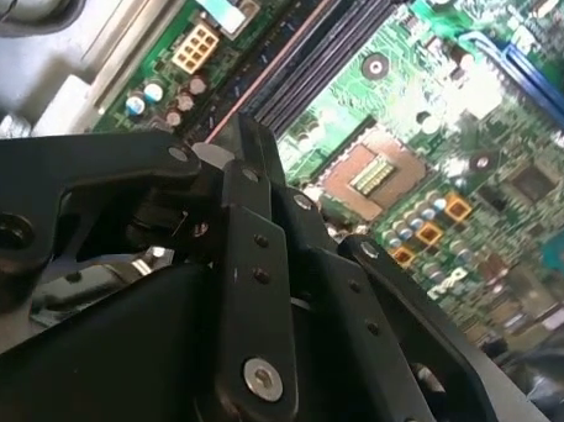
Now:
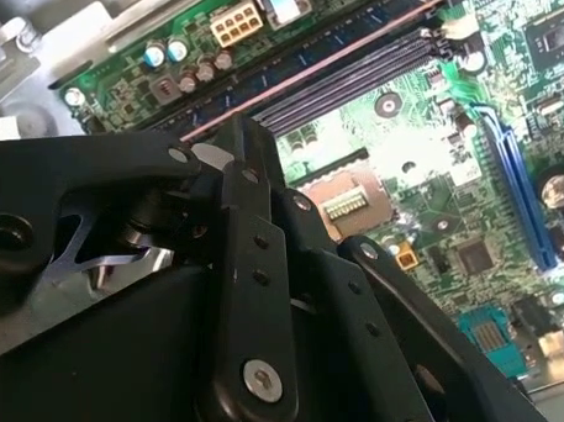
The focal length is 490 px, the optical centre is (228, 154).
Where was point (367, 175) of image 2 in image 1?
[382, 141]
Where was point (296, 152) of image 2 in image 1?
[302, 143]
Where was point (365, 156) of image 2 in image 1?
[373, 123]
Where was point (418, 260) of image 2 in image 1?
[472, 206]
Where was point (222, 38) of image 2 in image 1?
[188, 66]
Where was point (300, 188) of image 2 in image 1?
[319, 177]
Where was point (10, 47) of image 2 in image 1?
hidden
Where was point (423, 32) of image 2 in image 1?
out of view
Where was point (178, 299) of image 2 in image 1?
on the gripper
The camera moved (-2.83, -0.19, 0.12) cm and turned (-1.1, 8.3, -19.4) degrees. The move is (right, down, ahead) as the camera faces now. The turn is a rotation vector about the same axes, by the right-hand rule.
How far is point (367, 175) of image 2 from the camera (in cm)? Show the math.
Same point in image 1: (382, 141)
Lens distortion: small
Without the rotation = (382, 141) rotated by (1.1, -8.3, 19.4) degrees = (305, 171)
Shift in x = 305 - 367 = -62 px
Pixels from centre = 305 - 228 = 77 px
Depth = (focal length * move right - pixels from centre * move ahead) / shift = (490 * (-2.83) - 77 * 0.12) / (-62) = (-1386.7 - 9.24) / (-62) = -1395.94 / (-62) = 22.5 cm
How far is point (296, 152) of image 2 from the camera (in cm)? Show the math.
Same point in image 1: (302, 143)
Lens distortion: small
Without the rotation = (302, 143) rotated by (1.1, -8.3, 19.4) degrees = (233, 147)
Shift in x = 233 - 296 = -63 px
Pixels from centre = 233 - 228 = 5 px
Depth = (focal length * move right - pixels from centre * move ahead) / shift = (490 * (-2.83) - 5 * 0.12) / (-63) = (-1386.7 - 0.6) / (-63) = -1387.3 / (-63) = 22.0 cm
